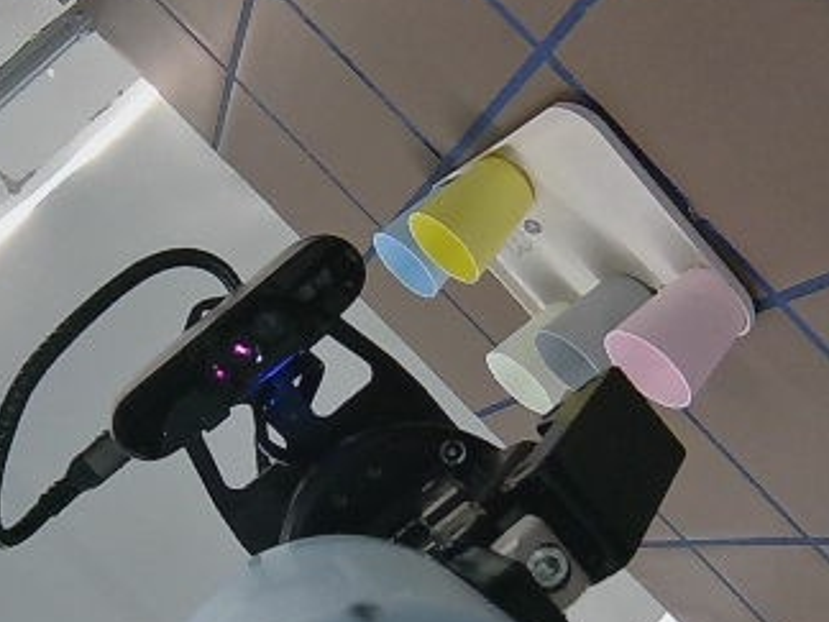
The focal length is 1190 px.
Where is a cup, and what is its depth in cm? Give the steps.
Position in the image: (466, 221)
Endpoints: (431, 259), (521, 169)
Span in the image = √((521 - 431)² + (259 - 169)²) = 127 px
Actual span ≈ 10.3 cm
Depth = focal length · actual span / span in the image = 1190 · 10.3 / 127 = 96.5 cm
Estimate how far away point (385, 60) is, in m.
0.993
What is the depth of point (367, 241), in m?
1.348
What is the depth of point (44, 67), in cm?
147.8
